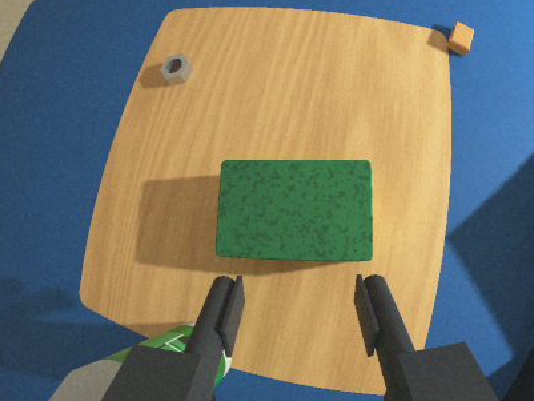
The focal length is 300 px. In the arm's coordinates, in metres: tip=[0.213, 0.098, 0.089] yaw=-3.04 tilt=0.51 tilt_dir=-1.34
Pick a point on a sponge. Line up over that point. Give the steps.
Sponge: pixel (296, 209)
Spot straight below the gripper: (309, 271)
Error right in the image ≈ -0.006 m
Error up in the image ≈ 0.041 m
Image right, in the arm's axes = (cos(yaw), sin(yaw)) = (cos(-3.04), sin(-3.04)) = (-0.995, -0.101)
Image up, in the arm's axes = (-sin(yaw), cos(yaw)) = (0.101, -0.995)
Move = error right × image right + error up × image up = -0.006 × (-0.995, -0.101) + 0.041 × (0.101, -0.995) = (0.010, -0.040) m
New position = tip + move = (0.213, 0.098) + (0.010, -0.040) = (0.223, 0.058) m
Length of the move = √(0.010² + (-0.040)²) = 0.041 m
Lined up before the move (within 0.02 m)? 0.041 ≥ 0.02, so no
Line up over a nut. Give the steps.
Nut: pixel (175, 64)
Spot straight below the gripper: (309, 271)
Error right in the image ≈ -0.122 m
Error up in the image ≈ 0.182 m
Image right, in the arm's axes = (cos(yaw), sin(yaw)) = (cos(-3.04), sin(-3.04)) = (-0.995, -0.101)
Image up, in the arm's axes = (-sin(yaw), cos(yaw)) = (0.101, -0.995)
Move = error right × image right + error up × image up = -0.122 × (-0.995, -0.101) + 0.182 × (0.101, -0.995) = (0.140, -0.169) m
New position = tip + move = (0.213, 0.098) + (0.140, -0.169) = (0.353, -0.071) m
Length of the move = √(0.140² + (-0.169)²) = 0.219 m
Lined up before the move (within 0.02 m)? 0.219 ≥ 0.02, so no
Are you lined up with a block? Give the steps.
Block: pixel (460, 39)
Spot straight below the gripper: (309, 271)
Error right in the image ≈ 0.147 m
Error up in the image ≈ 0.193 m
Image right, in the arm's axes = (cos(yaw), sin(yaw)) = (cos(-3.04), sin(-3.04)) = (-0.995, -0.101)
Image up, in the arm's axes = (-sin(yaw), cos(yaw)) = (0.101, -0.995)
Move = error right × image right + error up × image up = 0.147 × (-0.995, -0.101) + 0.193 × (0.101, -0.995) = (-0.127, -0.207) m
New position = tip + move = (0.213, 0.098) + (-0.127, -0.207) = (0.086, -0.109) m
Length of the move = √((-0.127)² + (-0.207)²) = 0.243 m
Lined up (within 0.02 m)? 0.243 ≥ 0.02, so no
